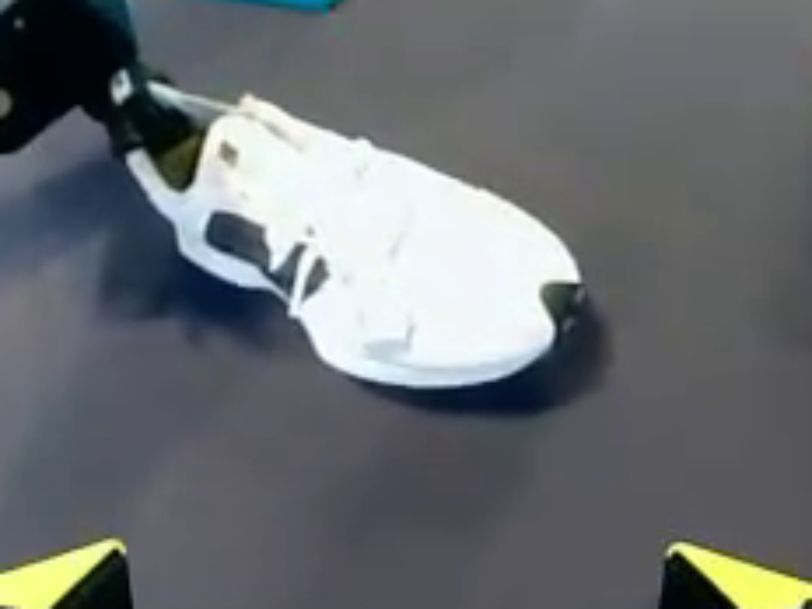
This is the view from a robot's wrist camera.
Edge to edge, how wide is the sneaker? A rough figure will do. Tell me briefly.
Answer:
About 11 cm across.
